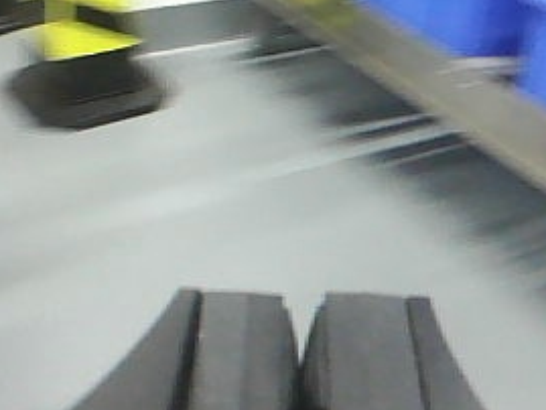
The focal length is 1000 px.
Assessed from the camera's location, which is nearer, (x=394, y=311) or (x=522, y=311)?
(x=394, y=311)

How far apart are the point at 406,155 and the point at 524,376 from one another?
0.682m

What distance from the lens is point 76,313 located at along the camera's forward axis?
5.210 feet

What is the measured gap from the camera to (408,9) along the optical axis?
1769 mm

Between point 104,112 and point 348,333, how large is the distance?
2.088 metres

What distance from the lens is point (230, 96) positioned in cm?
230.0

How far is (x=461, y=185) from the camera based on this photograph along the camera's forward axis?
6.489 ft

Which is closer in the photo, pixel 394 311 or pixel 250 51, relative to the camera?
pixel 394 311

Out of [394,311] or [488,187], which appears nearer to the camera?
[394,311]

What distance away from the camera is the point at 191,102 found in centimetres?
227.5

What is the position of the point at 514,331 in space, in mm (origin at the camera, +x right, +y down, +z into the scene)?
(380, 199, 1594)

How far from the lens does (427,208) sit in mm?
1895

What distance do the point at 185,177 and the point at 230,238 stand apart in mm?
234

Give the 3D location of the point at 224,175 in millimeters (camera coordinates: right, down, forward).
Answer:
(-96, -58, 1979)

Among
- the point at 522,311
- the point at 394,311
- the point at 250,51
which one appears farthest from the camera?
the point at 250,51

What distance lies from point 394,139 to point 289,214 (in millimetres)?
386

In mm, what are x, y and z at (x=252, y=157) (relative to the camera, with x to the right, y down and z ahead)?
(-42, -98, 2051)

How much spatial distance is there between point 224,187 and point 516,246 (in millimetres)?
558

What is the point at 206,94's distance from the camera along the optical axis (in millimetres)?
2310

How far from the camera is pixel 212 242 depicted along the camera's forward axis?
5.811 feet

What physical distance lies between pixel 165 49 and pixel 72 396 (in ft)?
4.222

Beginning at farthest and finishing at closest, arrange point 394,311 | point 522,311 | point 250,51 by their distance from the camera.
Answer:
point 250,51, point 522,311, point 394,311

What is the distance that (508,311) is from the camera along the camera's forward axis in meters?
1.636
